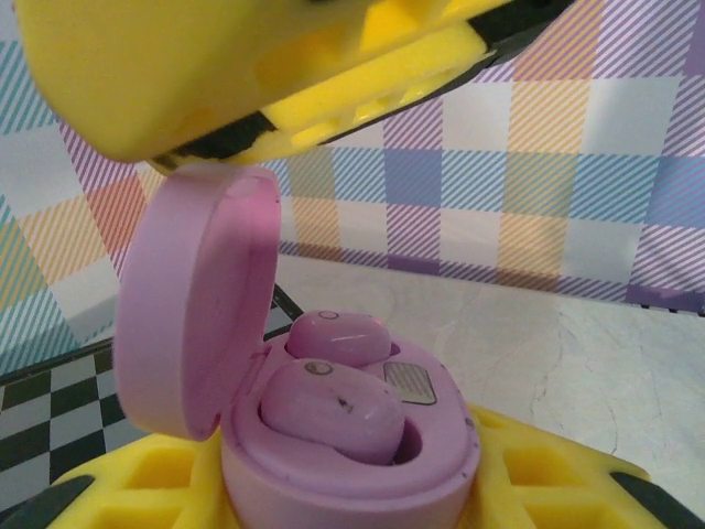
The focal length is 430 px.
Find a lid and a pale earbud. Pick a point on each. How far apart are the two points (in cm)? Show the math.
Lid: at (177, 333), depth ~ 4.9 cm
Pale earbud: at (316, 401), depth ~ 6.0 cm
Difference in the image plane ~ 1.9 cm
Depth difference = 6.0 - 4.9 = 1.1 cm
Total distance = sqrt(difference in the image plane**2 + depth difference**2) = sqrt(1.9**2 + 1.1**2) = 2.2 cm
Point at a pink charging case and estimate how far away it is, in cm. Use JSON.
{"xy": [324, 493], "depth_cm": 5.0}
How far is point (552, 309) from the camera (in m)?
0.533
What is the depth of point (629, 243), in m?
0.568
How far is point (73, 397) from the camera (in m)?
0.401
